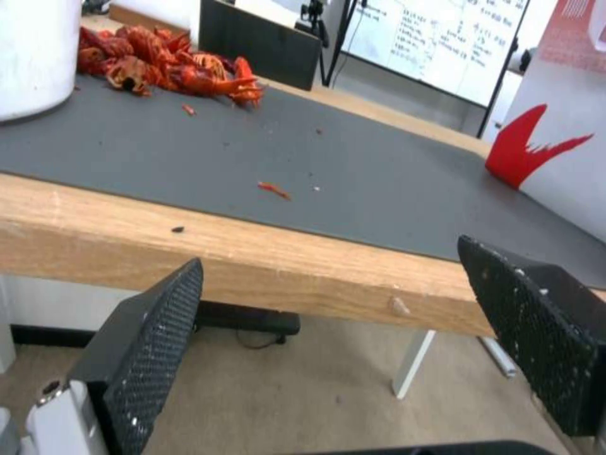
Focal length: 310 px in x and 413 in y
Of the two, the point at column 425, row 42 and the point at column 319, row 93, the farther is the point at column 425, row 42.
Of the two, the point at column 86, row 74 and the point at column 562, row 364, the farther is the point at column 86, row 74.
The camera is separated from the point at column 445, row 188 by 14.3 inches.
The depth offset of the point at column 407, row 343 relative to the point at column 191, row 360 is 15.0 inches.
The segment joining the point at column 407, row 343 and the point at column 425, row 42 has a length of 78.8 inches.
